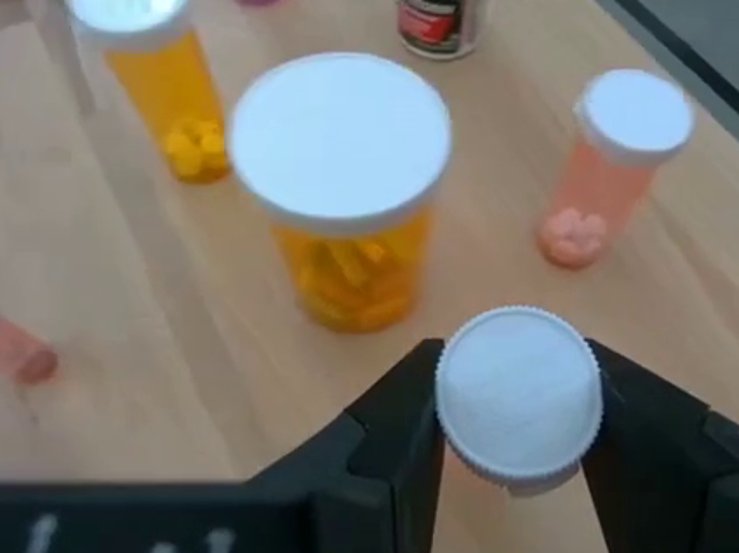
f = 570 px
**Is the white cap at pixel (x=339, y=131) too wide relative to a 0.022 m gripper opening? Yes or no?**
yes

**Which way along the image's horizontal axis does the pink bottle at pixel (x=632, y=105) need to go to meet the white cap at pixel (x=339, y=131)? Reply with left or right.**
left

